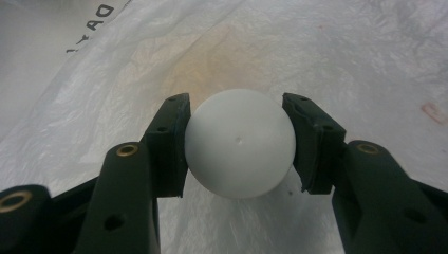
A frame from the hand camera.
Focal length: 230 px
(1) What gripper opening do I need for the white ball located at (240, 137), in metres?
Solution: Something like 0.037 m.
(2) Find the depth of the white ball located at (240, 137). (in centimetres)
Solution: Close to 7.5 cm.
